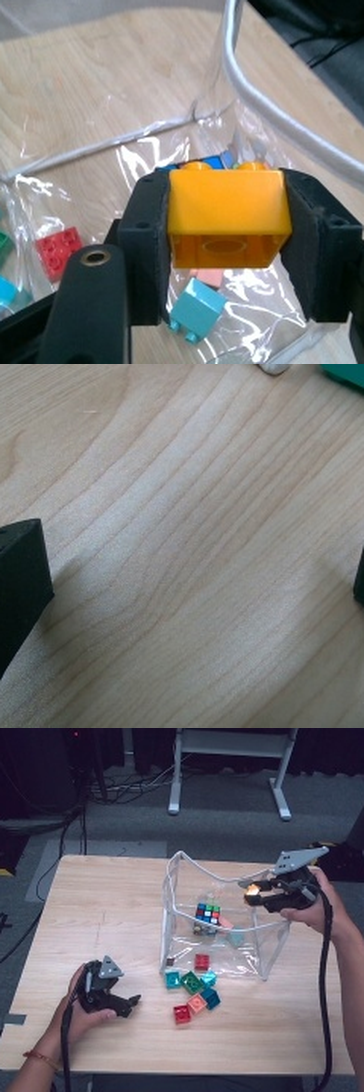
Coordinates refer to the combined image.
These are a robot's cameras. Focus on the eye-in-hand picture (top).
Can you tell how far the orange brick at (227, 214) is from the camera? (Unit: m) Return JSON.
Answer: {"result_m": 0.091}
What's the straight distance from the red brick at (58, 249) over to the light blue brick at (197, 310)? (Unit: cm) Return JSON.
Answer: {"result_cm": 11.5}
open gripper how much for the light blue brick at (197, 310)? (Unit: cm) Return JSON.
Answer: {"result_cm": 3.2}
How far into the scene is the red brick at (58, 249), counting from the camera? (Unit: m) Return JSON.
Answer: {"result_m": 0.267}
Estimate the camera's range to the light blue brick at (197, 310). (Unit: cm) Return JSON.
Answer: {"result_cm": 25.1}
